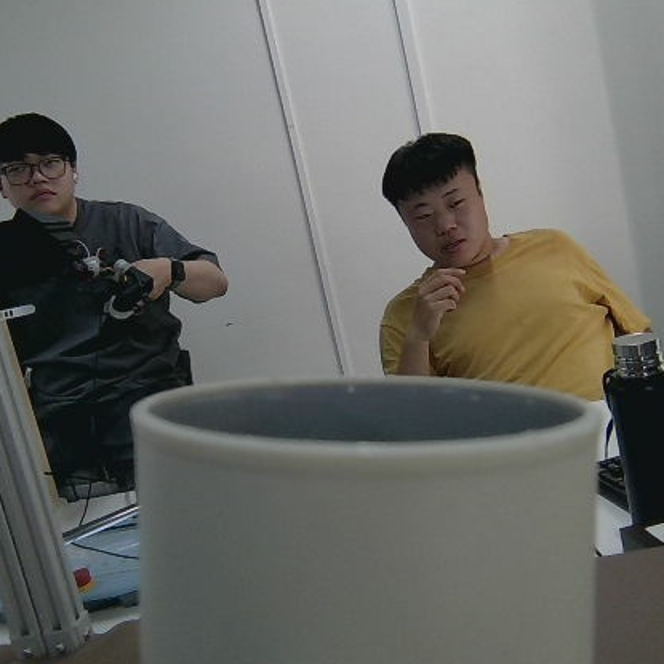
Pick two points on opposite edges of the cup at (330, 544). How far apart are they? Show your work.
Physical size ≈ 8.2 cm
Edges: (141, 544), (592, 544)
Apparent size = 592 - 141 = 451 px
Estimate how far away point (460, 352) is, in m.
1.523
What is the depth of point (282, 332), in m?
2.572
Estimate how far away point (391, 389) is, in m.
0.184
